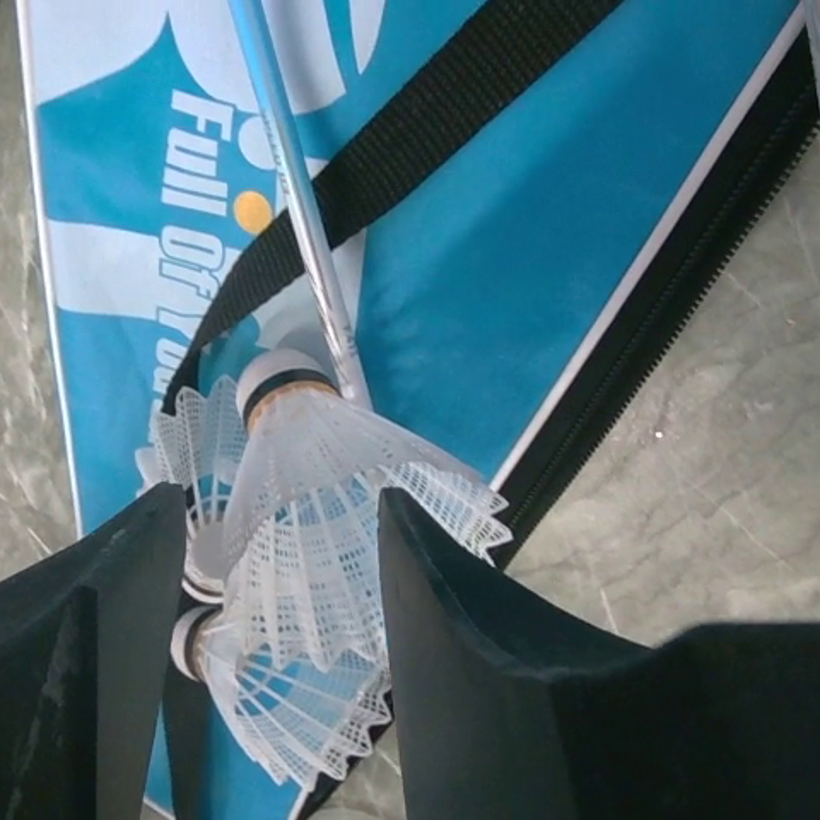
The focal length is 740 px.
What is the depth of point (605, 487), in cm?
19.9
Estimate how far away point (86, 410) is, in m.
0.251
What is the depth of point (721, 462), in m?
0.183
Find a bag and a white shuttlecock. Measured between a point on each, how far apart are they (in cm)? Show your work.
Bag: at (557, 140), depth ≈ 15.8 cm
White shuttlecock: at (301, 709), depth ≈ 22.1 cm
Difference across the image ≈ 15.7 cm
Depth difference = 22.1 − 15.8 = 6.3 cm
Total distance = √(difference across the image² + depth difference²) = √(15.7² + 6.3²) = 16.9 cm
